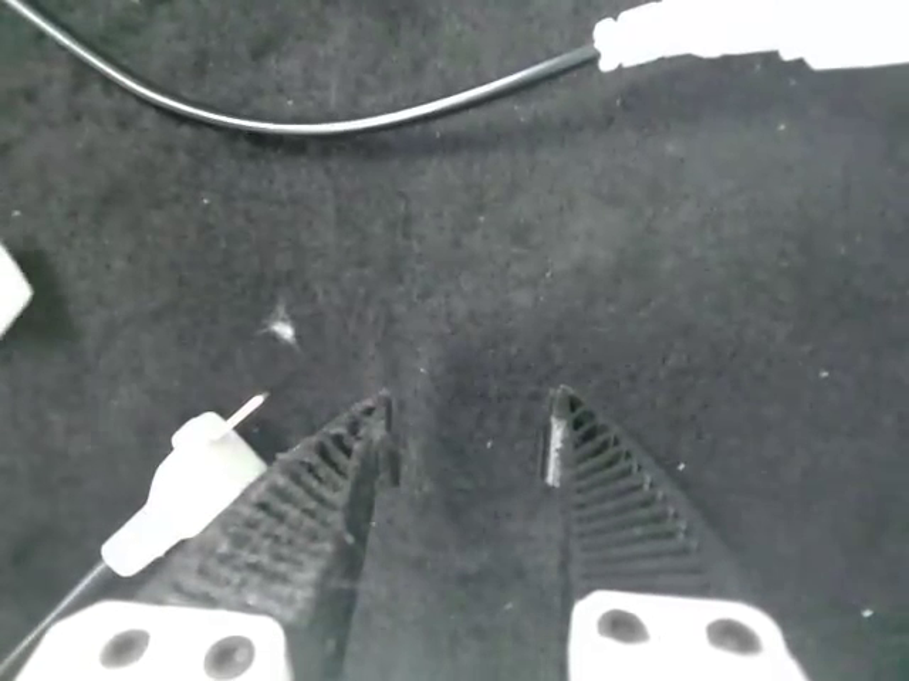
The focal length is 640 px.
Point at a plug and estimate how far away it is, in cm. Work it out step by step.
Location: (183, 490)
Endpoints: (104, 562), (237, 435)
Span in the image = √((237 − 104)² + (562 − 435)²) = 184 px
Real span ≈ 4.0 cm
Distance from the camera = focal length × real span / span in the image = 640 × 4.0 / 184 = 13.9 cm
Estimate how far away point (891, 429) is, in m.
0.123
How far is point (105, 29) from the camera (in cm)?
13.2
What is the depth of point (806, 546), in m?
0.127
